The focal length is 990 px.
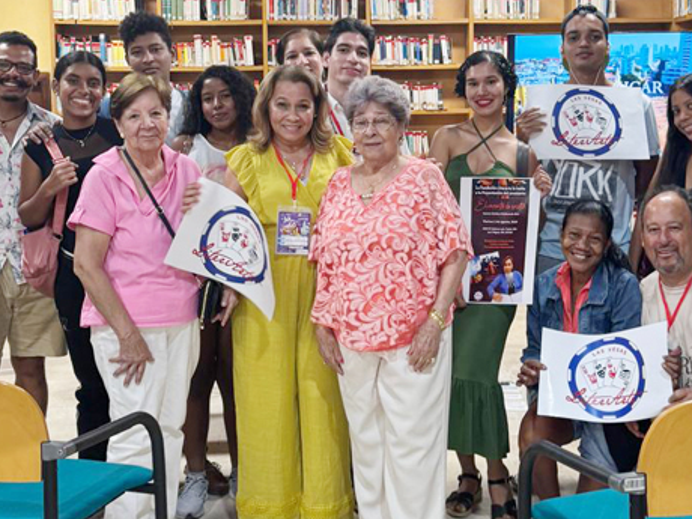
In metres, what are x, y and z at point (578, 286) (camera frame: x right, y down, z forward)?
(0.75, 0.09, 3.17)

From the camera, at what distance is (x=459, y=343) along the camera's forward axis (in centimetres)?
339

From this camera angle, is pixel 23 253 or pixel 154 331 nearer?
pixel 154 331

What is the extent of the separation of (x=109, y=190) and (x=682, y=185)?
1.86 meters

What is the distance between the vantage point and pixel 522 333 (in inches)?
284

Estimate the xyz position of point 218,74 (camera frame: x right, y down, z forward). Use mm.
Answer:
(-462, -675, 3633)

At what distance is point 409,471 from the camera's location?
9.64 ft

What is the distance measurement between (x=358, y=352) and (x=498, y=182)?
0.79 metres

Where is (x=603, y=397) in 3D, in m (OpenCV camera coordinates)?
(0.71, 0.38, 2.72)

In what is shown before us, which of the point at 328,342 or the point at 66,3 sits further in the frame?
the point at 66,3

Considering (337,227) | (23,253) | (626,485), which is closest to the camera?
(626,485)

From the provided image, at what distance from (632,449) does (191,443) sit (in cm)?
162

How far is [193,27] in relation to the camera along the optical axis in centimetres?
945

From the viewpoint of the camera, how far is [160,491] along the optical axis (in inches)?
105

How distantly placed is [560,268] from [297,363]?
2.97ft

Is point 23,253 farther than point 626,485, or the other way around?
point 23,253

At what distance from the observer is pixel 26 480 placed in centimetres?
228

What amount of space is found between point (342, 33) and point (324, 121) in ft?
2.42

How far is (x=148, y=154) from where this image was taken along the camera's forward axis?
2979 millimetres

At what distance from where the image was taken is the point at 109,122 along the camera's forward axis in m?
3.54

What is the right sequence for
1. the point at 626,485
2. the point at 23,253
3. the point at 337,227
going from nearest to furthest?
1. the point at 626,485
2. the point at 337,227
3. the point at 23,253

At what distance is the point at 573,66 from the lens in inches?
141

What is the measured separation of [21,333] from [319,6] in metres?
6.26
